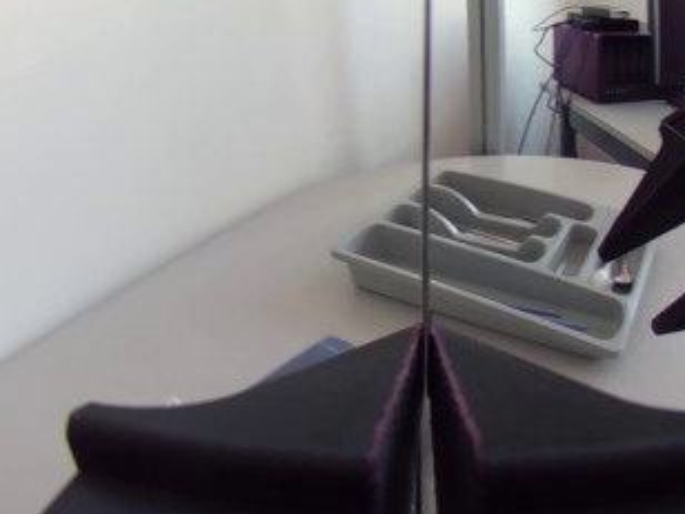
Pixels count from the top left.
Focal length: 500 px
Let me know whether the spot at (572, 221) is farther from the camera than 300 mm.
Yes.
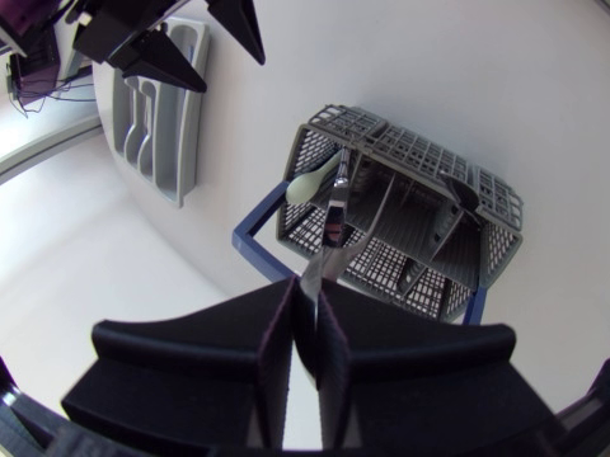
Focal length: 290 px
Let me know whether the spot at (212, 137) is farther from the camera than 250 mm.
Yes.
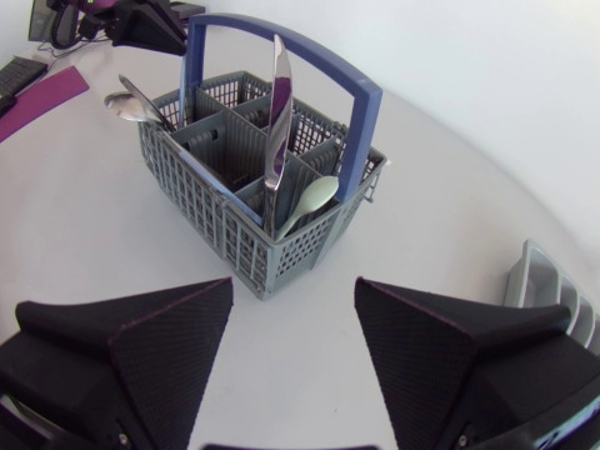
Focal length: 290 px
Let me know whether the spot at (275, 243) is farther from the camera than 450 mm.
No.
